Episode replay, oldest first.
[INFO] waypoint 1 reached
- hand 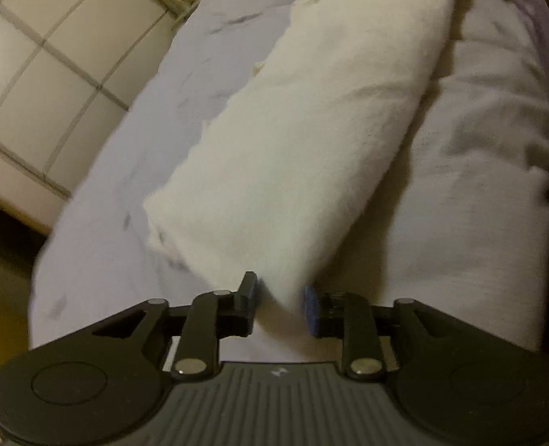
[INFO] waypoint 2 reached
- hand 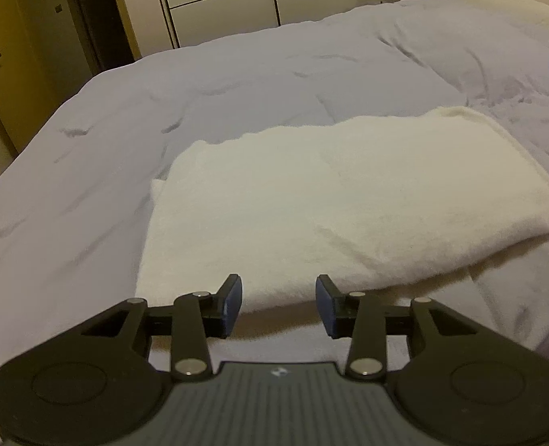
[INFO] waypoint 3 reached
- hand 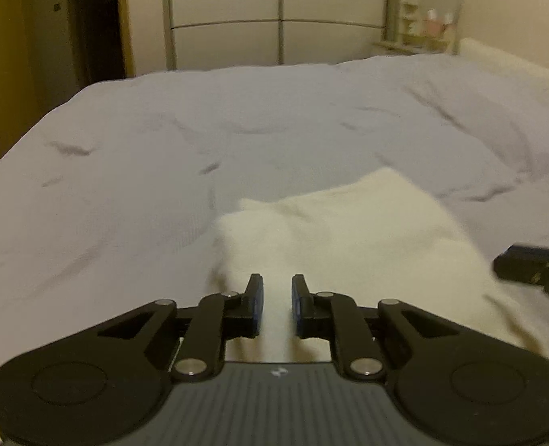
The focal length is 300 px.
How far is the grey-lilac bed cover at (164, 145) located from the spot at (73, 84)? Approx. 296.9 cm.
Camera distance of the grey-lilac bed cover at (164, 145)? Approx. 48.0 cm.
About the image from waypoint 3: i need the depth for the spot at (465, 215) Approx. 33.5 cm.
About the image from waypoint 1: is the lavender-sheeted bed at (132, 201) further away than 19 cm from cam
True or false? True.
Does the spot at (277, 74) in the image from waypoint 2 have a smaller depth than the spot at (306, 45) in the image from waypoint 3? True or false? True.
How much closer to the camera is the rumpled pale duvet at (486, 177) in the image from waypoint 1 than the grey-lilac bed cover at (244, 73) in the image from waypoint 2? 51.7 cm.
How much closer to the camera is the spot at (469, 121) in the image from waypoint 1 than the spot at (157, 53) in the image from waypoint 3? 152.6 cm.
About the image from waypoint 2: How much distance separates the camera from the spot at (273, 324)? Approx. 21.8 cm.
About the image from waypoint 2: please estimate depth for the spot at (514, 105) Approx. 41.5 cm.
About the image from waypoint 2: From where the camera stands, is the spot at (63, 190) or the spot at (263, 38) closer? The spot at (63, 190).
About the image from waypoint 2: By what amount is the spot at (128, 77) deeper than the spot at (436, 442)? Approx. 80.7 cm.
